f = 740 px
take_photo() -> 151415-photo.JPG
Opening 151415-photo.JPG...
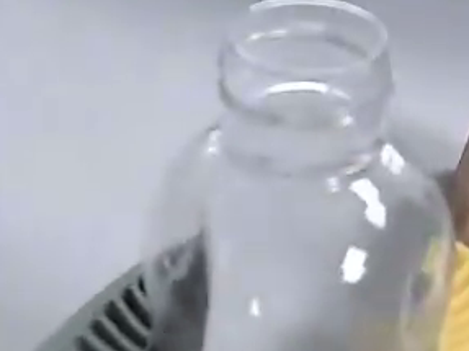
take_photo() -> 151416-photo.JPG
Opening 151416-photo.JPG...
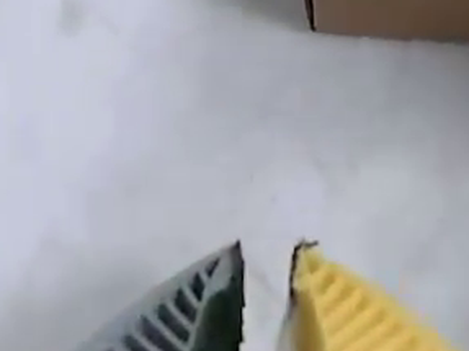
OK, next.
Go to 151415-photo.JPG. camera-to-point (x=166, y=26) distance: 39.9 centimetres.
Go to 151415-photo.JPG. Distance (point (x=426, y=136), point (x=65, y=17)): 19.9 centimetres.
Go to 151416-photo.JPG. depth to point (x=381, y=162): 18.6 centimetres.
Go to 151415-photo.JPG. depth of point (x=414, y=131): 35.6 centimetres.
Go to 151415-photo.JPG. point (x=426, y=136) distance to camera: 35.5 centimetres.
